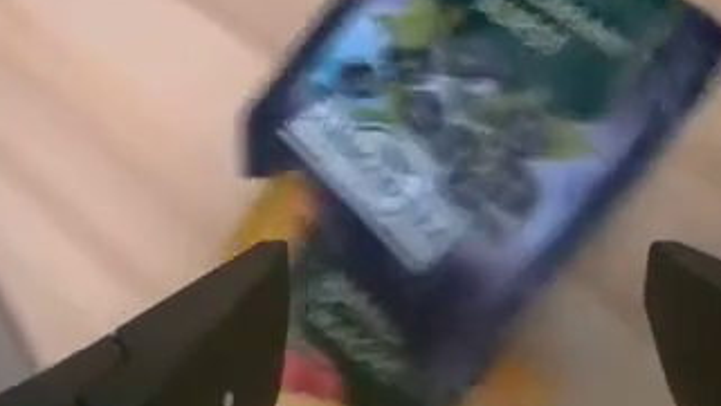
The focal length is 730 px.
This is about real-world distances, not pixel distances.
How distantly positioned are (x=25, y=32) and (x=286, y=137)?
0.289ft

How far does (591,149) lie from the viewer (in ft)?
0.389

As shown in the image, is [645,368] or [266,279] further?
[645,368]

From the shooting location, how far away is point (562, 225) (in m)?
0.119

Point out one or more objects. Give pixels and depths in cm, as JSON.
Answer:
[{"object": "dark blue sachet", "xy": [481, 52], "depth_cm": 12.6}]

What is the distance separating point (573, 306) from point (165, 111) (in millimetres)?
92

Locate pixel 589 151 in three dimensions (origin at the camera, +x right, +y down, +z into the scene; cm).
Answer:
(3.8, -0.9, 11.9)

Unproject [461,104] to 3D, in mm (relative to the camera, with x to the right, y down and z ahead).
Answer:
(18, -18, 127)

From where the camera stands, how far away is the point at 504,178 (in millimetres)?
122

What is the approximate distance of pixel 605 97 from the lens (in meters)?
0.118

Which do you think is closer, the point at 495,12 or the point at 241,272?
the point at 241,272

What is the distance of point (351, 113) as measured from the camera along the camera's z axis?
0.407 ft

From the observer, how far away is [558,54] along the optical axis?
12.1cm

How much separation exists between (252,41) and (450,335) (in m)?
0.071

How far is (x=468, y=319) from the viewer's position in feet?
0.395

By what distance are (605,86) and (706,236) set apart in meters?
0.029

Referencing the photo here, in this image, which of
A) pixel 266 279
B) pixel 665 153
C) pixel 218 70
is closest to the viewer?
pixel 266 279

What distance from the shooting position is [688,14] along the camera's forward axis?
0.371 ft
